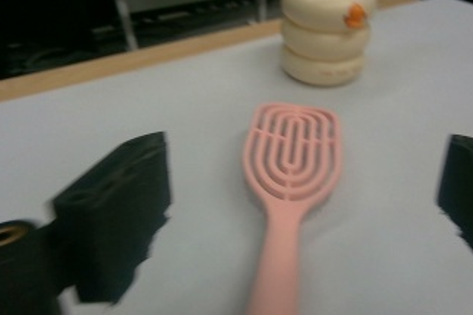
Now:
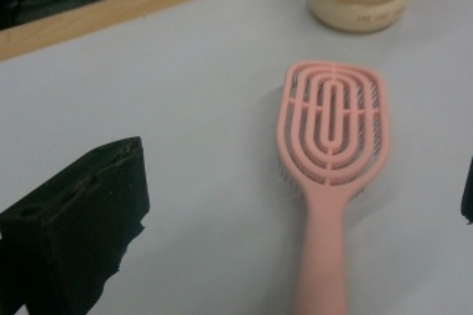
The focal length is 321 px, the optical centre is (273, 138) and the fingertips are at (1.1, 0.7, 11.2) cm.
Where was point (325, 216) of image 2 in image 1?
[283, 226]
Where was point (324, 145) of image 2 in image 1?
[285, 167]
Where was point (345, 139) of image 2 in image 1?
[304, 163]
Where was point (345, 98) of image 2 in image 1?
[305, 131]
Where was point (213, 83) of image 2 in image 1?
[192, 123]
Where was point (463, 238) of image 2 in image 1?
[413, 243]
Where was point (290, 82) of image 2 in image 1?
[257, 117]
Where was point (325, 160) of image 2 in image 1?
[286, 179]
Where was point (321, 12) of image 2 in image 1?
[291, 69]
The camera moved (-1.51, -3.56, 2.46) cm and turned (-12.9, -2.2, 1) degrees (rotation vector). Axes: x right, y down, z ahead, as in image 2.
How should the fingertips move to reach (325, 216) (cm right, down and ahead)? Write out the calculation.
Same point in image 1: (283, 226)
Lens distortion: small
Without the rotation = (283, 226) rotated by (12.9, 2.2, -1) degrees = (296, 151)
Disparity in y = 151 - 216 = -65 px
Pixels from centre = 151 - 138 = 13 px
Depth = (focal length × move down - pixels from centre × move ahead) / disparity = (321 × (-3.56) - 13 × 2.46) / (-65) = (-1142.76 - 31.98) / (-65) = -1174.74 / (-65) = 18.1 cm
Right of the camera = (x - centre x) × depth / focal length = (325 - 273) × 18.1 / 321 = 2.9 cm
Down from the camera = (y - centre y) × depth / focal length = (216 - 138) × 18.1 / 321 = 4.4 cm
From the fingertips = (right, down, depth) - fingertips = (2.9, 4.4, 18.1) - (1.1, 0.7, 11.2) = (1.8, 3.7, 6.9) cm
Between the fingers? no
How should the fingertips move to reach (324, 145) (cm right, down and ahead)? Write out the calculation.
Same point in image 1: (285, 167)
Lens distortion: small
Without the rotation = (285, 167) rotated by (12.9, 2.2, -1) degrees = (297, 94)
Disparity in y = 94 - 145 = -51 px
Pixels from centre = 94 - 138 = -44 px
Depth = (focal length × move down - pixels from centre × move ahead) / disparity = (321 × (-3.56) - (-44) × 2.46) / (-51) = (-1142.76 - (-108.24)) / (-51) = -1034.52 / (-51) = 20.3 cm
Right of the camera = (x - centre x) × depth / focal length = (324 - 273) × 20.3 / 321 = 3.2 cm
Down from the camera = (y - centre y) × depth / focal length = (145 - 138) × 20.3 / 321 = 0.4 cm
From the fingertips = (right, down, depth) - fingertips = (3.2, 0.4, 20.3) - (1.1, 0.7, 11.2) = (2.1, -0.3, 9.1) cm
Between the fingers? no
